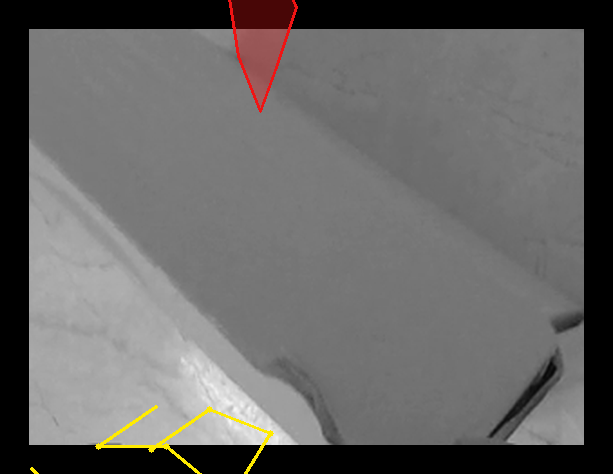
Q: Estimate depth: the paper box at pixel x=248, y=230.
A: Approximately 0.128 meters.
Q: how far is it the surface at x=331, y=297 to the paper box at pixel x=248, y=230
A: Approximately 0.021 meters.
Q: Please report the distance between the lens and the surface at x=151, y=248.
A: Approximately 0.125 meters.
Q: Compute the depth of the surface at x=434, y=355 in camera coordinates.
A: Approximately 0.114 meters.
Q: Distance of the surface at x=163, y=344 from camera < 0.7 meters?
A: Yes.
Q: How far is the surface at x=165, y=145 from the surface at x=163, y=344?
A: Approximately 0.146 meters.
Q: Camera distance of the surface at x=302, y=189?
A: Approximately 0.133 meters.
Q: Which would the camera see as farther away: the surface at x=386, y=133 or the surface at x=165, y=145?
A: The surface at x=386, y=133.
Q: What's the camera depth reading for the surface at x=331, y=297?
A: Approximately 0.119 meters.
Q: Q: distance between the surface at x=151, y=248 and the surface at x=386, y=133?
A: Approximately 0.124 meters.
